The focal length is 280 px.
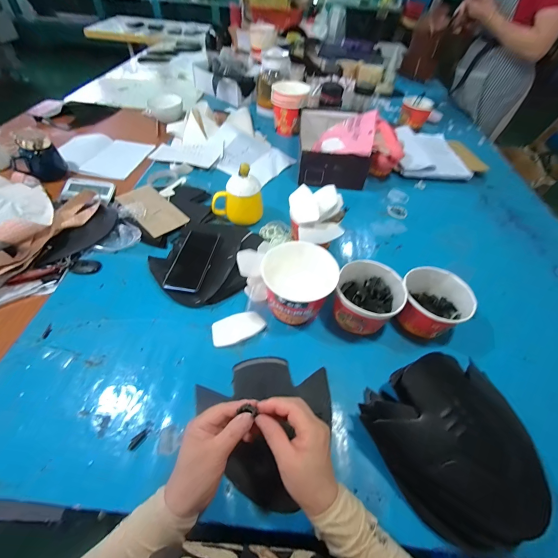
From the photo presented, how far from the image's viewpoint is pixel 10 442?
1.262 feet

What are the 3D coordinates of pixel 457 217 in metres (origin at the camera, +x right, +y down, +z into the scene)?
(0.489, -0.169, 0.766)

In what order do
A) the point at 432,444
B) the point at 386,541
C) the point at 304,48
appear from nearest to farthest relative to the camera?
the point at 386,541 → the point at 432,444 → the point at 304,48

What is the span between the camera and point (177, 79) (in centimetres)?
136.5

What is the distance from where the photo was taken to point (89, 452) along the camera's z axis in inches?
15.17

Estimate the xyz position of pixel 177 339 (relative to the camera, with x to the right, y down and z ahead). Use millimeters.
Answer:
(-180, 108, 495)

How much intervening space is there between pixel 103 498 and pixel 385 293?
514 mm

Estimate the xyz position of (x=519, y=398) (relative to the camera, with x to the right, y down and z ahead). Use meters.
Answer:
(0.380, 0.189, 0.441)

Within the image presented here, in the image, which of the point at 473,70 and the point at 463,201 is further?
the point at 473,70

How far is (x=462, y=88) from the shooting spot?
118.5 centimetres

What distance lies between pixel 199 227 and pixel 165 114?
645 millimetres

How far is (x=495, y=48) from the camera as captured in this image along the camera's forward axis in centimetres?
106.6

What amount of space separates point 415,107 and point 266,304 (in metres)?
1.014

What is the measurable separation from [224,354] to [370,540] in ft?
1.007

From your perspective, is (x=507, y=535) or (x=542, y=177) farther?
(x=542, y=177)

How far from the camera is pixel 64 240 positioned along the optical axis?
2.009 feet

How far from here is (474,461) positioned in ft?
1.128

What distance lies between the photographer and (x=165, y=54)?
1570 mm

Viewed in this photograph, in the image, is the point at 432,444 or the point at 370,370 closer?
the point at 432,444

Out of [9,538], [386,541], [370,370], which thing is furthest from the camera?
[9,538]

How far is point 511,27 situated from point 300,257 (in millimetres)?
1275

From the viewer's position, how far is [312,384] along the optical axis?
0.459 metres

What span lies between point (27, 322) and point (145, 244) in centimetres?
25.2
